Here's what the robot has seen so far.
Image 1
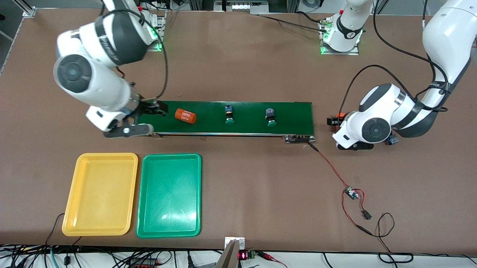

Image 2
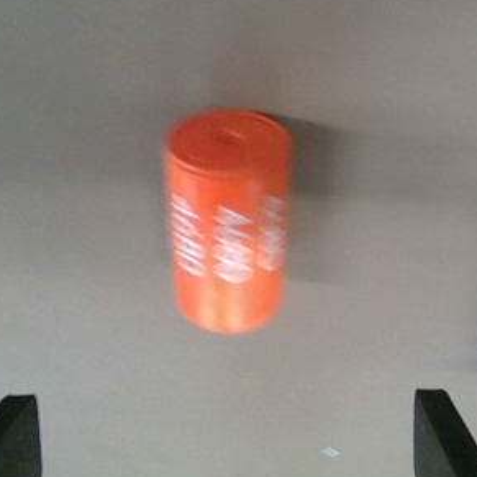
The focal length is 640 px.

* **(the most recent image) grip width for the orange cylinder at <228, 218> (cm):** 5
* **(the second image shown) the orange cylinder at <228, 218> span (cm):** 9
